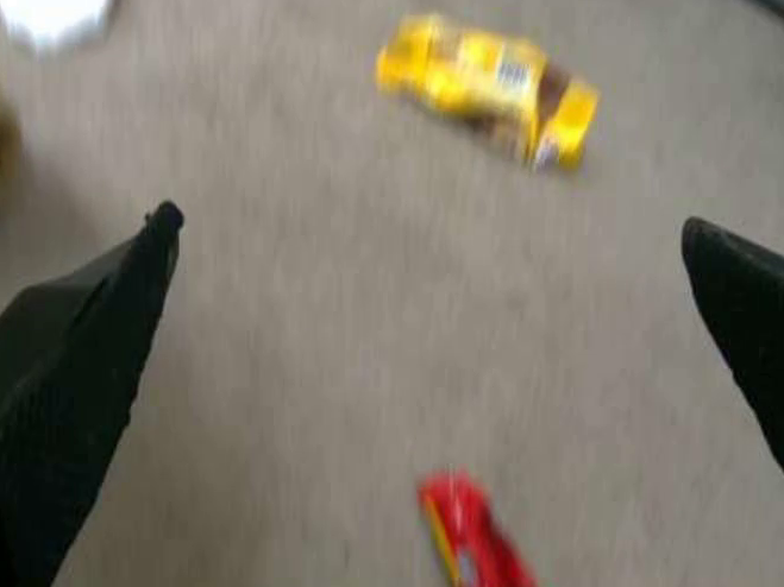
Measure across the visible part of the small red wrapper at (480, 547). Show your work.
Actual span ≈ 3.2 cm
Endpoints: (445, 566), (505, 534)
Span in pixels = √((505 - 445)² + (566 - 534)²) = 68 px
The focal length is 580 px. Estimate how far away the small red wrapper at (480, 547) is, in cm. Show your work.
Depth = focal length · actual span / span in pixels = 580 · 3.2 / 68 = 27.3 cm
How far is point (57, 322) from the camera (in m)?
0.089
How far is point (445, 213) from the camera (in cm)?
39.6
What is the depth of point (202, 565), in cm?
24.0
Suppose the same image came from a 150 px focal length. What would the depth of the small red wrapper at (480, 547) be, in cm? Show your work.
Depth = focal length · actual span / span in pixels = 150 · 3.2 / 68 = 7.1 cm
